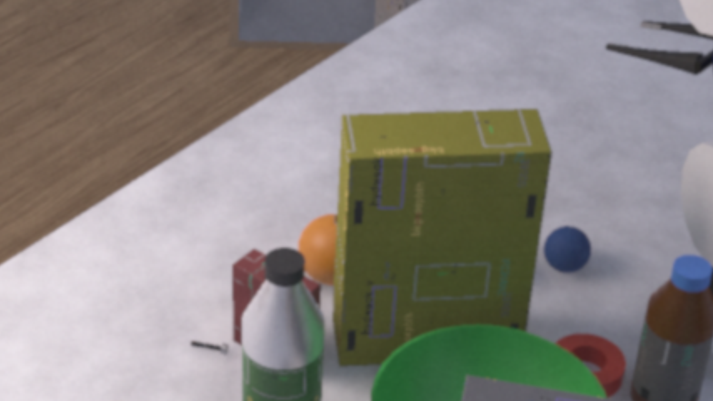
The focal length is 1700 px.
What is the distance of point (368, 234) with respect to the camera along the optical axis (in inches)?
53.46

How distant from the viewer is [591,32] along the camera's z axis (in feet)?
6.159

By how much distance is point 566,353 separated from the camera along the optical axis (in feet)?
4.548

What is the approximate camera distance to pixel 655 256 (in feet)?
5.186

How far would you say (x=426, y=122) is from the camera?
53.13 inches

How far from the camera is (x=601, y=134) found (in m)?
1.728

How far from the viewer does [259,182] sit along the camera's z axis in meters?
1.642

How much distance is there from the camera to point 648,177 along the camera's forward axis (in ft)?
5.494
